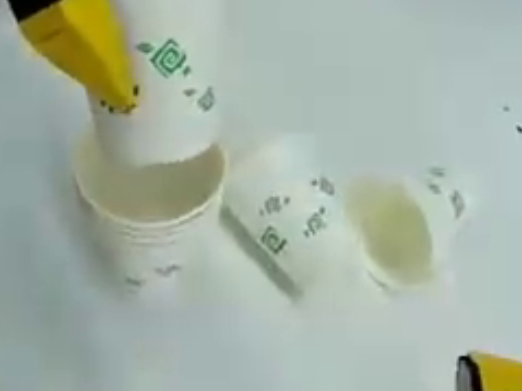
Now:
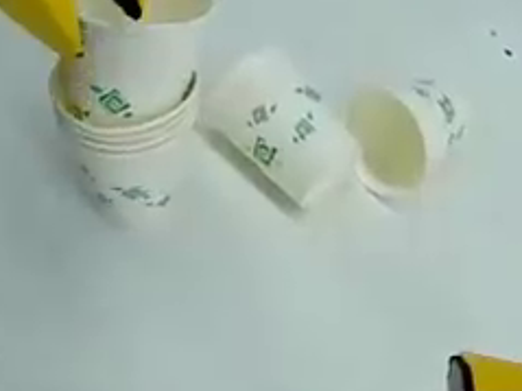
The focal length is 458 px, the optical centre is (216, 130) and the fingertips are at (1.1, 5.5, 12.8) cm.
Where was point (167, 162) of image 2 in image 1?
[177, 239]
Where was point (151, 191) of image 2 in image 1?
[159, 264]
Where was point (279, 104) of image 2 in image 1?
[293, 197]
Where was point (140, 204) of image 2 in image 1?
[148, 277]
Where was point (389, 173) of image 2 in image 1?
[396, 264]
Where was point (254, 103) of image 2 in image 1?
[268, 193]
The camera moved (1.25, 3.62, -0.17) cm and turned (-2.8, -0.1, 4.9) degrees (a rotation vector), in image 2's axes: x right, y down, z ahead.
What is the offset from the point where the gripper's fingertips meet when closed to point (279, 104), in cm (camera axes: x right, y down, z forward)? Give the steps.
Same point in image 1: (293, 197)
Lens distortion: small
Without the rotation = (293, 197) rotated by (2.8, 0.1, -4.9) degrees = (298, 168)
Disparity in y = 168 - 104 = 64 px
Pixels from centre = 168 - 130 = 38 px
Depth = (focal length * move down - pixels from centre * move ahead) / disparity = (458 * 3.62 - 38 * (-0.17)) / 64 = (1657.96 - (-6.46)) / 64 = 1664.42 / 64 = 26.0 cm
Right of the camera = (x - centre x) * depth / focal length = (279 - 216) * 26.0 / 458 = 3.6 cm
Down from the camera = (y - centre y) * depth / focal length = (104 - 130) * 26.0 / 458 = -1.5 cm
From the fingertips = (right, down, depth) - fingertips = (3.6, -1.5, 26.0) - (1.1, 5.5, 12.8) = (2.5, -7.0, 13.2) cm
Would the fingertips close on that exact spot? no
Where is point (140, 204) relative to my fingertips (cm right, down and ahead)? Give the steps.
Same point in image 1: (148, 277)
Lens distortion: too large to triangulate
Depth by eye ≈ 25.4 cm
Right of the camera = (x - centre x) * depth / focal length = (140 - 216) * 25.4 / 458 = -4.2 cm
Down from the camera = (y - centre y) * depth / focal length = (204 - 130) * 25.4 / 458 = 4.1 cm
From the fingertips = (right, down, depth) - fingertips = (-4.2, 4.1, 25.4) - (1.1, 5.5, 12.8) = (-5.3, -1.4, 12.6) cm
Would the fingertips close on that exact spot? no
